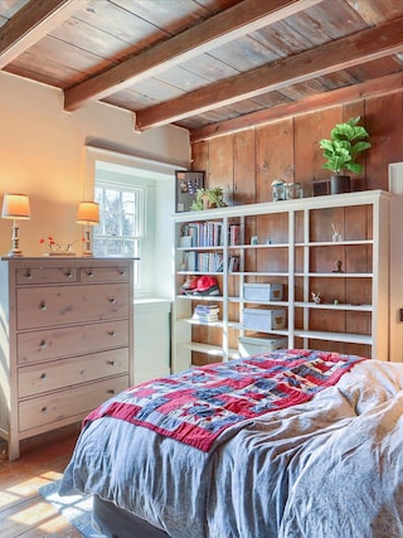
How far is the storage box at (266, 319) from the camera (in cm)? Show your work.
Edges: (241, 319), (286, 320)
True size ≈ 38.0 cm
Size in the image = √((286 − 241)² + (320 − 319)²) = 45 px
Focal length ≈ 430 px
Distance from the camera = focal length × true size / size in the image = 430 × 38.0 / 45 = 363.1 cm
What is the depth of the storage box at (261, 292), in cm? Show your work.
Edges: (242, 292), (284, 292)
True size ≈ 35.9 cm
Size in the image = 284 − 242 = 42 px
Distance from the camera = focal length × true size / size in the image = 430 × 35.9 / 42 = 367.5 cm
